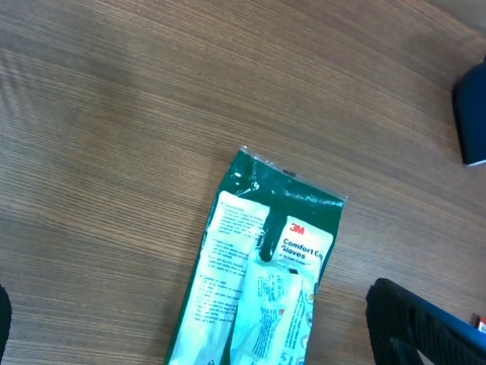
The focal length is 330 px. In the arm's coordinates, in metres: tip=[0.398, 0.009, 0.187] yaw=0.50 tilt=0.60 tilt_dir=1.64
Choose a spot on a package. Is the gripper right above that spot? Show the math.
Package: at (272, 221)
Spot straight below the gripper: (132, 239)
Gap right in the picture ≈ 0.130 m
Gap up in the picture ≈ 0.015 m
Picture right, in the arm's axes = (cos(yaw), sin(yaw)) = (cos(0.50), sin(0.50)) = (0.878, 0.479)
Picture up, in the arm's axes = (-sin(yaw), cos(yaw)) = (-0.479, 0.878)
Move = gap right × picture right + gap up × picture up = 0.130 × (0.878, 0.479) + 0.015 × (-0.479, 0.878) = (0.107, 0.075) m
Target = tip + move = (0.398, 0.009) + (0.107, 0.075) = (0.505, 0.084) m
Length of the move = √(0.107² + 0.075²) = 0.131 m
Lined up (within 0.02 m)? 0.131 ≥ 0.02, so no
